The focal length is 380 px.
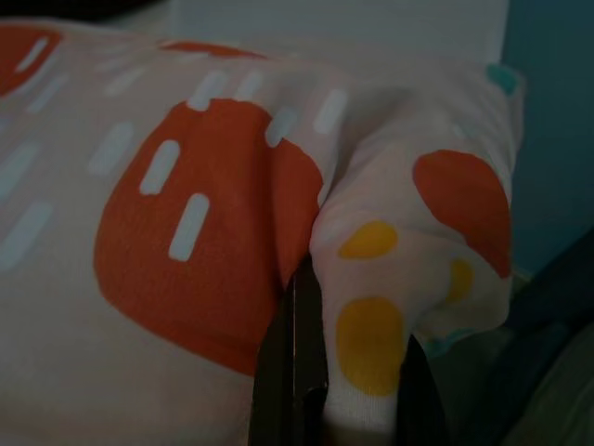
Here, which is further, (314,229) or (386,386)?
(314,229)

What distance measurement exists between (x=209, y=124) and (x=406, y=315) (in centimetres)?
7.6

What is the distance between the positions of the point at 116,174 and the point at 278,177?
0.05 meters

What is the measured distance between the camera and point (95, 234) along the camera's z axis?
10.2 centimetres

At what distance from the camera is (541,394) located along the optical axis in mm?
455

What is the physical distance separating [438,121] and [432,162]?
0.078 feet

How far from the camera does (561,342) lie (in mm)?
495

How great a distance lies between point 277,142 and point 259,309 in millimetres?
47

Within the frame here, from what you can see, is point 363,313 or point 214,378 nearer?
point 363,313

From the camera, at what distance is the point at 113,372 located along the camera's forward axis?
0.09m

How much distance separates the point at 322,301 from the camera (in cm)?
7.5

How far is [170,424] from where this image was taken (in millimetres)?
87

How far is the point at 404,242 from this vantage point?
0.244 feet

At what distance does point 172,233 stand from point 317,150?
0.04 metres

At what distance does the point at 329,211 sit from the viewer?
0.302ft

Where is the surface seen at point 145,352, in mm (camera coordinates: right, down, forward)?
(-37, 32, 91)

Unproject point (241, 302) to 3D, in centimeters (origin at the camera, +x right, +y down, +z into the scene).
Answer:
(-1.4, 2.0, 9.2)

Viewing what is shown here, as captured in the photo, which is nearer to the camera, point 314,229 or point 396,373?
point 396,373

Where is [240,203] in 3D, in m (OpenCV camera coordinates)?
(-0.014, -0.004, 0.096)

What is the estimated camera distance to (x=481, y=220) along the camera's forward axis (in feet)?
0.29
